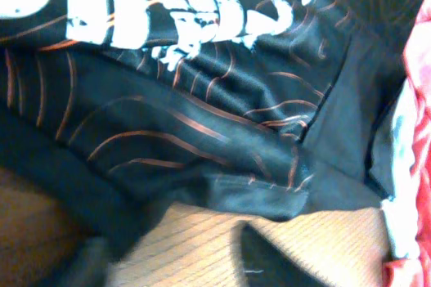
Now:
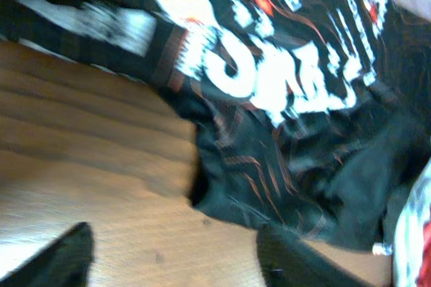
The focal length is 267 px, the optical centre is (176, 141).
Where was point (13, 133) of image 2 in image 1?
out of view
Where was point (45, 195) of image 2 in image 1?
out of view
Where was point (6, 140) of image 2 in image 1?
out of view
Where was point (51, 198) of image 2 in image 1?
out of view
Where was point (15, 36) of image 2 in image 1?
out of view
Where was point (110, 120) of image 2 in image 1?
out of view
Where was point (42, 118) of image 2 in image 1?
out of view
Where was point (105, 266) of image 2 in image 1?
out of view
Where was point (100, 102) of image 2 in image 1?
out of view
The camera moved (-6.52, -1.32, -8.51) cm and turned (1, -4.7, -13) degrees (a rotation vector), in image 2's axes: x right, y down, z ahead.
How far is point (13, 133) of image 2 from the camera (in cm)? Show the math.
Same point in image 1: out of view, so can't triangulate
Depth: about 11.5 cm
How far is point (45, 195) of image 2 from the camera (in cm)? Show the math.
Same point in image 1: out of view, so can't triangulate
Depth: about 12.3 cm
